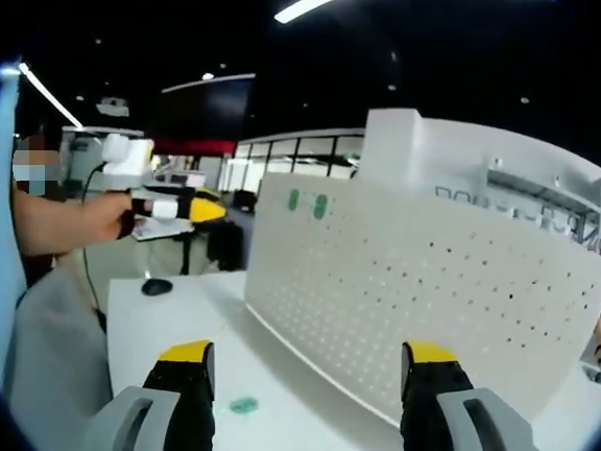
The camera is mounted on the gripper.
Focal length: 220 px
the plate at <439, 286> vs the point at <489, 281> farther	the plate at <439, 286>
the green hooks at <320, 207> observed depth	40 centimeters
estimated depth of the point at <133, 267>	207 centimeters
